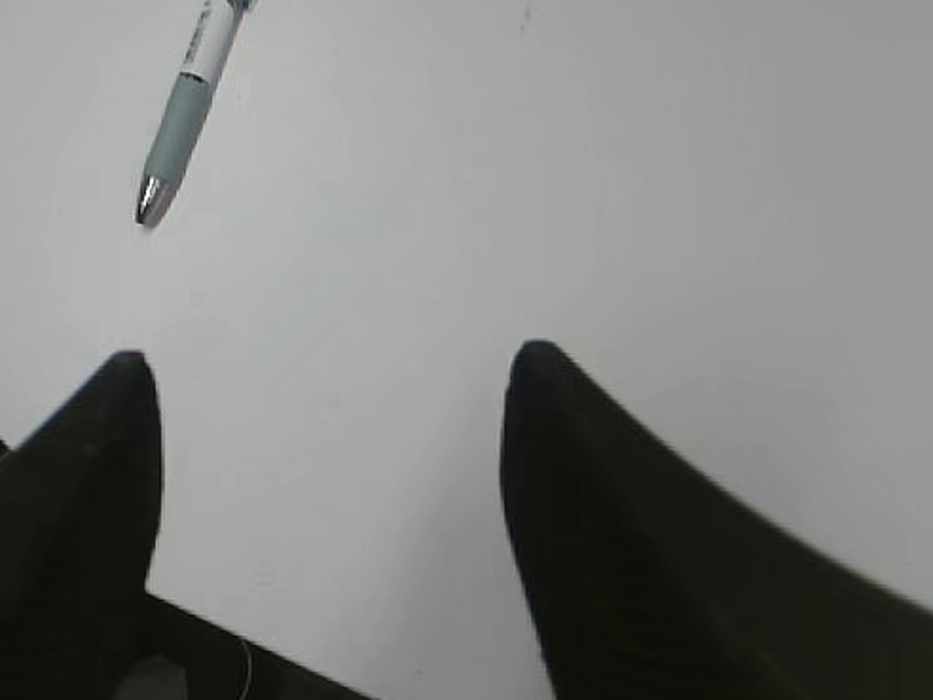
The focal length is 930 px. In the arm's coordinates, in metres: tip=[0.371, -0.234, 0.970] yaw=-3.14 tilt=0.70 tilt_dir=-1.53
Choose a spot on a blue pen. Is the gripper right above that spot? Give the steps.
Blue pen: at (205, 38)
Where the gripper would land: (342, 457)
Error right in the picture ≈ -0.047 m
Error up in the picture ≈ 0.142 m
Picture right, in the arm's axes = (cos(yaw), sin(yaw)) = (cos(-3.14), sin(-3.14)) = (-1.000, -0.002)
Picture up, in the arm's axes = (-sin(yaw), cos(yaw)) = (0.002, -1.000)
Move = error right * picture right + error up * picture up = -0.047 * (-1.000, -0.002) + 0.142 * (0.002, -1.000) = (0.047, -0.142) m
Goal = tip + move = (0.371, -0.234) + (0.047, -0.142) = (0.418, -0.376) m
Length of the move = sqrt(0.047^2 + (-0.142)^2) = 0.150 m
Lined up (within 0.02 m)? 0.150 >= 0.02, so no
